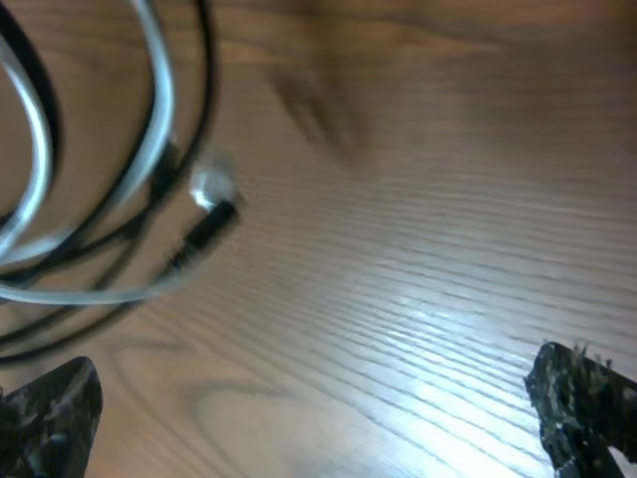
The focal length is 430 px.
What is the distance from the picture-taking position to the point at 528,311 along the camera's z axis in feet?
0.558

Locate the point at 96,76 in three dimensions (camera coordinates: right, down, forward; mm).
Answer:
(-162, -118, 306)

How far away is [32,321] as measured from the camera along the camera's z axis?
415mm

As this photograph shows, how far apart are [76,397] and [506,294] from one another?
153 mm

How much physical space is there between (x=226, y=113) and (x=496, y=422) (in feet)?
0.669

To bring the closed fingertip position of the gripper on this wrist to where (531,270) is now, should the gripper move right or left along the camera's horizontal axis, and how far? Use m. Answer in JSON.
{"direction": "right", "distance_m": 0.085}

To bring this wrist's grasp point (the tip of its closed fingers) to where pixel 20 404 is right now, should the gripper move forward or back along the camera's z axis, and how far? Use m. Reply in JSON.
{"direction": "back", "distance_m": 0.025}

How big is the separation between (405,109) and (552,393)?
0.132 m

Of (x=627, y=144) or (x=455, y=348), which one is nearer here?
(x=627, y=144)

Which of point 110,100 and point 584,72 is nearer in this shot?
point 584,72

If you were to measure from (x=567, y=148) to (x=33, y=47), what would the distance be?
40.1cm

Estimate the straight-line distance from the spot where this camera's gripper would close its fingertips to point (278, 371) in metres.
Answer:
0.156

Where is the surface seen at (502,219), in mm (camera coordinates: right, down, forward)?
(72, -8, 171)

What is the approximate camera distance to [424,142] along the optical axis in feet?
0.604

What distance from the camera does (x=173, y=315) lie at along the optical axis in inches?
11.43

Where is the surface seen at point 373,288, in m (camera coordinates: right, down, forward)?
(0.026, 0.024, 0.205)

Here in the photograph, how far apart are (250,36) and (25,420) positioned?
20.9 centimetres

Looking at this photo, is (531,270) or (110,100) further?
(110,100)

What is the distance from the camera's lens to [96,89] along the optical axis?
0.307 meters

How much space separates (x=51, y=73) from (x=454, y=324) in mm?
359

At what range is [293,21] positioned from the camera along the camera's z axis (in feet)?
0.692

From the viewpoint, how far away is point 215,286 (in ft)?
0.867

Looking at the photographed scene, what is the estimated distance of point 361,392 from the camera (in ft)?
0.709

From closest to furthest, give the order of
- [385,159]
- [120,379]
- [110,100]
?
[385,159] → [110,100] → [120,379]

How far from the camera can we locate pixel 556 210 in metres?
0.160

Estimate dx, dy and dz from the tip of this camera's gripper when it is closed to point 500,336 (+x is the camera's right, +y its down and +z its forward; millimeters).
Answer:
(77, 5, 82)

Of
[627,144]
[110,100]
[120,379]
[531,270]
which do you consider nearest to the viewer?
[627,144]
